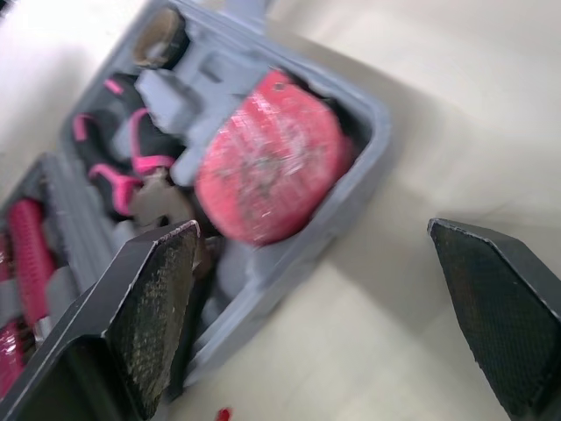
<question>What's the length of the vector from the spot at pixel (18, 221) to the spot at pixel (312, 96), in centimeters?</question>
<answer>Approximately 20.4 cm.</answer>
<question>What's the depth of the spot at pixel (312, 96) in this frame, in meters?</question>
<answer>It's roughly 0.109 m from the lens.</answer>
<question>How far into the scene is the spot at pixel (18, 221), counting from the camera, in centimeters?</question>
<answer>It's about 20.8 cm away.</answer>
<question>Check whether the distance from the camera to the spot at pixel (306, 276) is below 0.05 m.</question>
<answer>no</answer>
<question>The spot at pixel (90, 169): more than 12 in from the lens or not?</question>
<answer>no</answer>
